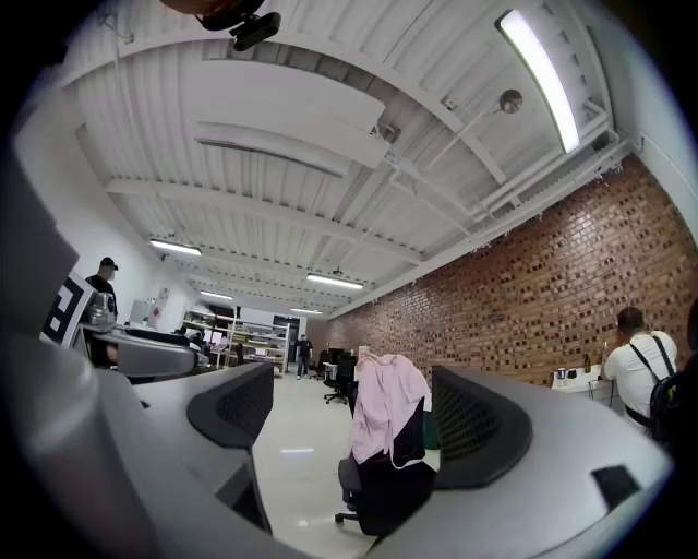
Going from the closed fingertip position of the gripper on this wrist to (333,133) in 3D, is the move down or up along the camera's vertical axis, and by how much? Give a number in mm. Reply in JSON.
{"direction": "up", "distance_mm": 1137}

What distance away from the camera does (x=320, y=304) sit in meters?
5.699

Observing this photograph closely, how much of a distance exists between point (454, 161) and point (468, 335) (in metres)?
2.061

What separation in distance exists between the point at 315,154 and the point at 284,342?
5538 millimetres

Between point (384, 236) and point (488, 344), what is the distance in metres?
2.102

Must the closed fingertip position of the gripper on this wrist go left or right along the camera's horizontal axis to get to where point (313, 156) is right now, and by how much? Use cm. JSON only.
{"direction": "left", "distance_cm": 32.3}

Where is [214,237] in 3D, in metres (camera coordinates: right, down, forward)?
(-2.649, -0.865, 2.504)

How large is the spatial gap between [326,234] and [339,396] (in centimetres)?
352.2

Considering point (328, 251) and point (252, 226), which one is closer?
point (252, 226)

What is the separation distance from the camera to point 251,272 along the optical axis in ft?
12.756

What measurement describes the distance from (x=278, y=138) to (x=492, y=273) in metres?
2.616

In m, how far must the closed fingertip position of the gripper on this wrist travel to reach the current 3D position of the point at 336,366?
4.748

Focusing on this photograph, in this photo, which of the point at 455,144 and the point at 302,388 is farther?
the point at 302,388

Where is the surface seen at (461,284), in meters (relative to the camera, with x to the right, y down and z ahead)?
(1.517, 0.019, 2.071)

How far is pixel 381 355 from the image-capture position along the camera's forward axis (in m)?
3.364

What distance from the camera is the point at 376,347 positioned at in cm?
357.0

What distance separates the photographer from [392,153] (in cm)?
119.1

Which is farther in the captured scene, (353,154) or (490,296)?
(490,296)

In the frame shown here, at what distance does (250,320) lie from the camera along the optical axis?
468.6 cm

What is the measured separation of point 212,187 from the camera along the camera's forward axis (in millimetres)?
1564

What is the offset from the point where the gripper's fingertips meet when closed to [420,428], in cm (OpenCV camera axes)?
(43.3, 88.2, 70.0)

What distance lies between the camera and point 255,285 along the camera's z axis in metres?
4.408

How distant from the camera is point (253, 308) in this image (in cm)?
495.9

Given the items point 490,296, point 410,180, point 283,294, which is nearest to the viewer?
point 410,180

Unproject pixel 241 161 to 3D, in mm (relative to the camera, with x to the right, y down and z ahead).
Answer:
(-1220, -1325, 1332)

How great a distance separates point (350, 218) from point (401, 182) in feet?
3.022

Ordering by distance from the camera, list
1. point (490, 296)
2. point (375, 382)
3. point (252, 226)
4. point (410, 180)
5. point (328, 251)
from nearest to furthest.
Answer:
point (375, 382) < point (410, 180) < point (490, 296) < point (252, 226) < point (328, 251)
